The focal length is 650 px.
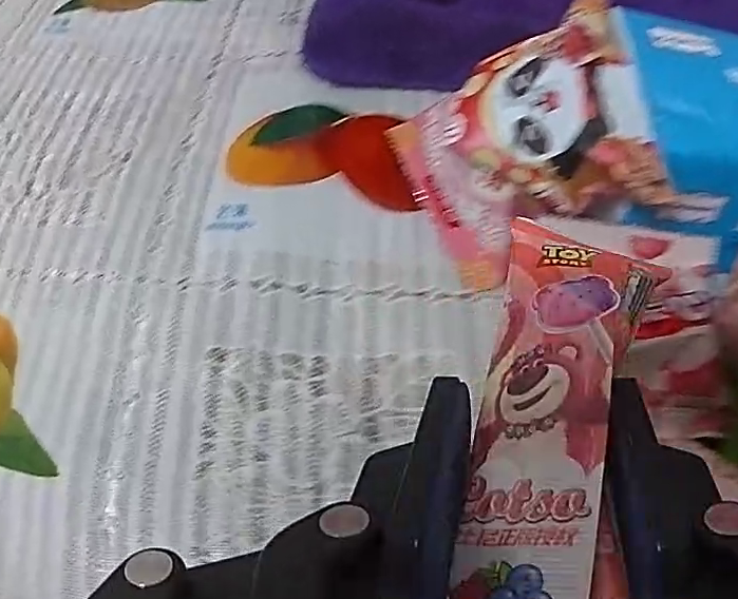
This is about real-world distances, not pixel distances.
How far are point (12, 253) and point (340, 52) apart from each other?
159 mm

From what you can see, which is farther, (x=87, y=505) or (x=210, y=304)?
(x=210, y=304)

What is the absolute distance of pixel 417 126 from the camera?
255 millimetres

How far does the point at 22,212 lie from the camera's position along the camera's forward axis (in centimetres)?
23.3

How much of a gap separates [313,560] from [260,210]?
0.18m

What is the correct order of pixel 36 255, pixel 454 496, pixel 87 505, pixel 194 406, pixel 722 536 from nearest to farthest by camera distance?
pixel 722 536 → pixel 454 496 → pixel 87 505 → pixel 194 406 → pixel 36 255

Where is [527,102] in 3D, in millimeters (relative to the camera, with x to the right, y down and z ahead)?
(49, -63, 196)

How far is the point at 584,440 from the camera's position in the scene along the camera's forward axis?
9.8cm

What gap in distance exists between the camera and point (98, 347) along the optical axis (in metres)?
0.21

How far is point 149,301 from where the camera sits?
0.712 feet

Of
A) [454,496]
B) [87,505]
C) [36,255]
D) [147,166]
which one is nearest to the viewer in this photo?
[454,496]

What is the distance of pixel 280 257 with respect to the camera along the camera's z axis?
0.23 m

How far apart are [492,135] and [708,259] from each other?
8.7cm

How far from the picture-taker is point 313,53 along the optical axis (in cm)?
26.8

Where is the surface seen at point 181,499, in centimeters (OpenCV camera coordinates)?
(-5.8, 5.9, 18.2)

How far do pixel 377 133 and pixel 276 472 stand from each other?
0.14m

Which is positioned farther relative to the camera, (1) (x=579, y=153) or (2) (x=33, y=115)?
(2) (x=33, y=115)

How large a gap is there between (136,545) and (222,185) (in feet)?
0.44

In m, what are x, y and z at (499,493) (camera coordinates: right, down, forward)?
(0.019, 0.030, 0.097)

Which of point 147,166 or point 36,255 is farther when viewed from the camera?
point 147,166

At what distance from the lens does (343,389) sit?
205 mm

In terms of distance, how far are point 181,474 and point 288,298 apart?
0.07 metres

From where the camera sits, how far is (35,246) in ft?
0.74
